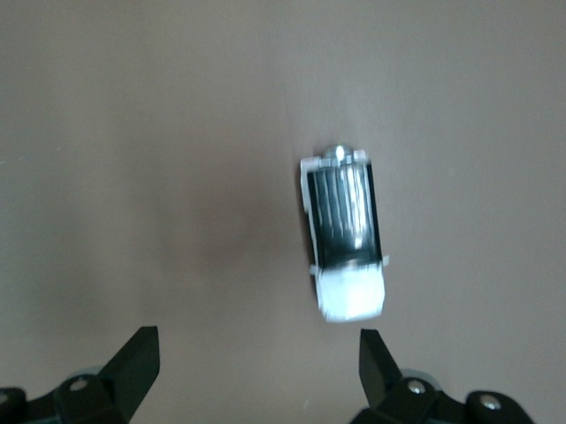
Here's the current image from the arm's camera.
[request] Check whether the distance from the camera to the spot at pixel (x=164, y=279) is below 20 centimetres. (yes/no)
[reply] No.
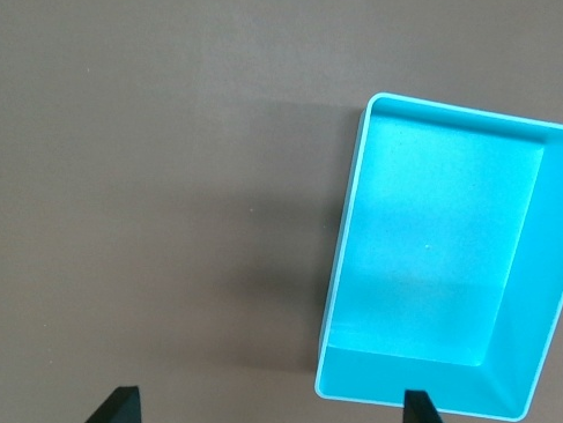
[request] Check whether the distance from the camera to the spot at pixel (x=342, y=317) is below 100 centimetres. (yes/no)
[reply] Yes.
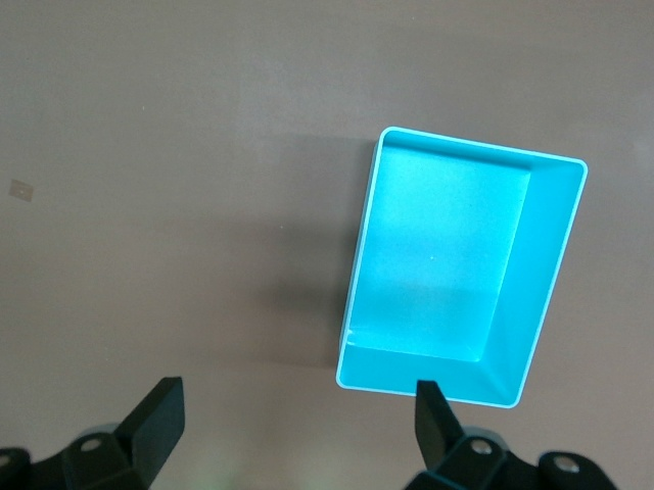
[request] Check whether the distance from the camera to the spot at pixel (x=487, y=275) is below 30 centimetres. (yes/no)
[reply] No.
